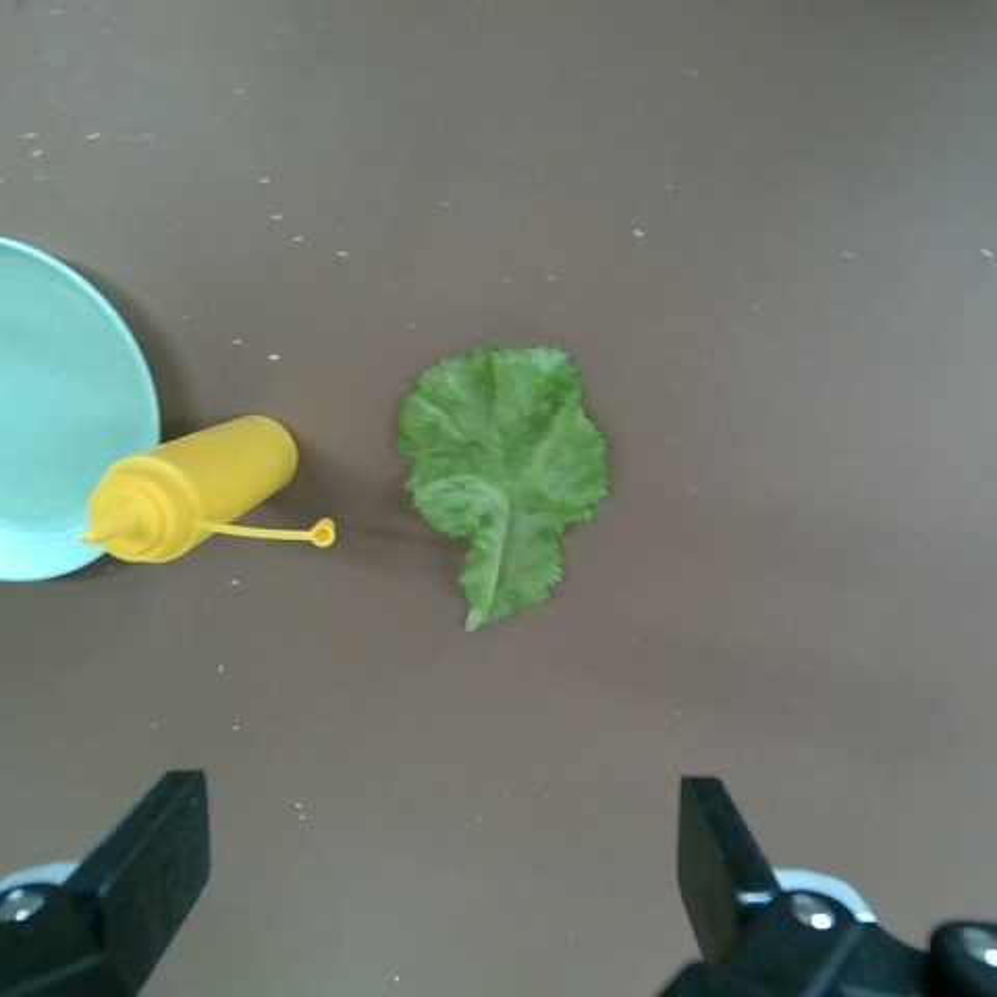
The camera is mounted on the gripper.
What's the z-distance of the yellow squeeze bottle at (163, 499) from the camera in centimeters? About 33 centimeters.
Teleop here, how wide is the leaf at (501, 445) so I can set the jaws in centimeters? About 11 centimeters.
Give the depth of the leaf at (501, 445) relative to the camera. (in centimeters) About 46 centimeters.
